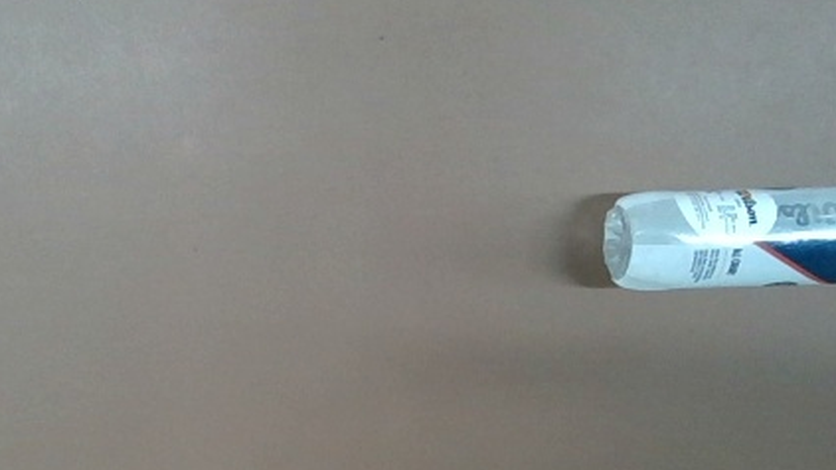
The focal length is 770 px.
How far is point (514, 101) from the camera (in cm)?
59.8
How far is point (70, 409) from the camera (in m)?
0.661
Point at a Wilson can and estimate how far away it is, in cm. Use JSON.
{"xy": [833, 234], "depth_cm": 54.0}
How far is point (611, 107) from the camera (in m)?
0.597
